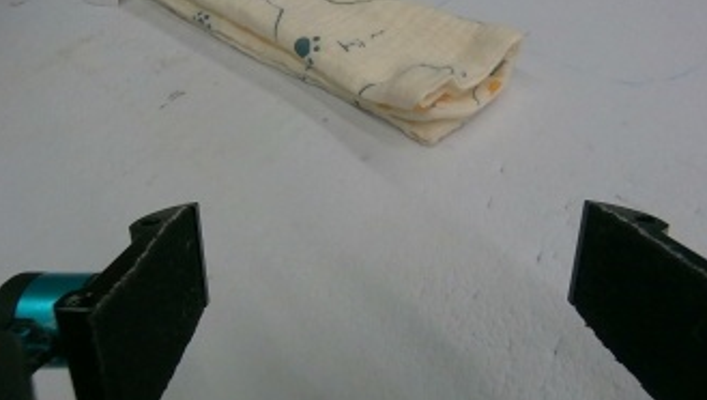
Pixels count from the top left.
For this photo, is the spot at pixel (67, 343) or the spot at pixel (134, 3) closer to the camera? Tell me briefly.
The closer one is the spot at pixel (67, 343).
Check whether the distance from the camera to the spot at pixel (7, 213) is below 10 cm. (Y/N)
N.
Checking: how far is the spot at pixel (512, 297) from the spot at pixel (67, 343) (centimeters)? Tell me briefly.
~13.0 cm
